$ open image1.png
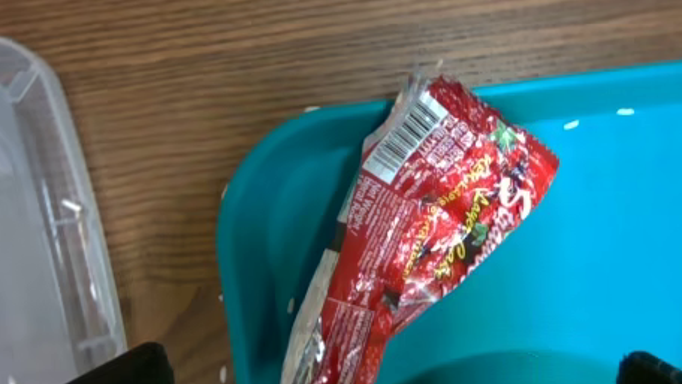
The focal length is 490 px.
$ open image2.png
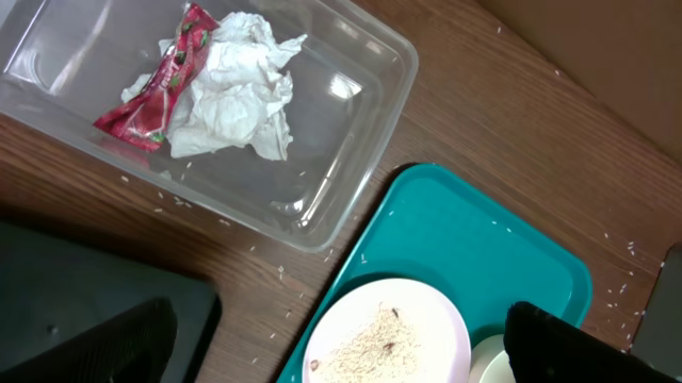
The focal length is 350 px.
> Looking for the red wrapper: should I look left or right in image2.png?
left
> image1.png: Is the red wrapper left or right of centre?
right
